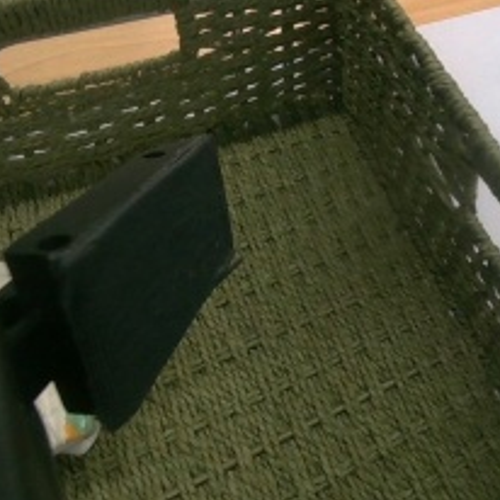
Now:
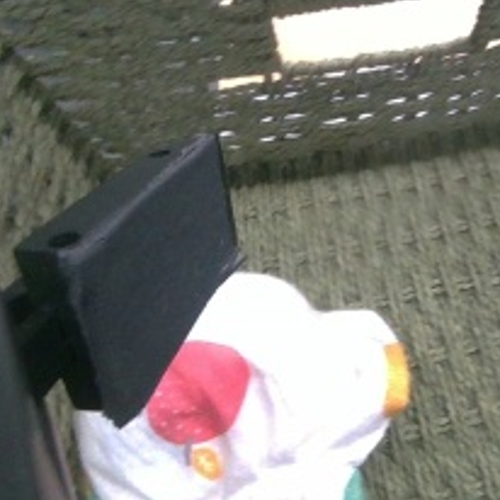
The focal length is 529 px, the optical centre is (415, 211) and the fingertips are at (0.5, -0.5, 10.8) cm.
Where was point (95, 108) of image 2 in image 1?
out of view
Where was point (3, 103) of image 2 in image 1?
out of view
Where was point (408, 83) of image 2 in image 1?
[135, 93]
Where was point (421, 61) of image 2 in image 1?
[142, 74]
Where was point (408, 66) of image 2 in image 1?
[133, 79]
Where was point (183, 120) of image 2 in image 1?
out of view
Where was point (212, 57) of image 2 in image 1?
out of view
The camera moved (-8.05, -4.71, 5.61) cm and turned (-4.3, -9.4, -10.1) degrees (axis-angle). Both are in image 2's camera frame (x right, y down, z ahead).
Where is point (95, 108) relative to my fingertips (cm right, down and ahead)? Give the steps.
Same point in image 1: out of view, so can't triangulate
Estimated depth ≈ 20.2 cm
Right of the camera = (x - centre x) * depth / focal length = (95 - 415) * 20.2 / 529 = -12.2 cm
Down from the camera = (y - centre y) * depth / focal length = (108 - 211) * 20.2 / 529 = -3.9 cm
Offset = (right, down, depth) - fingertips = (-12.2, -3.9, 20.2) - (0.5, -0.5, 10.8) = (-12.7, -3.4, 9.4) cm
Would the fingertips close on that exact spot? no
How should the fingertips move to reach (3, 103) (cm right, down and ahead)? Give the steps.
Same point in image 1: out of view, so can't triangulate
Estimated depth ≈ 16.6 cm
Right of the camera ≈ -13.1 cm
Down from the camera ≈ -3.4 cm
Offset = (right, down, depth) - fingertips = (-13.1, -3.4, 16.6) - (0.5, -0.5, 10.8) = (-13.6, -2.9, 5.8) cm
Would the fingertips close on that exact spot? no
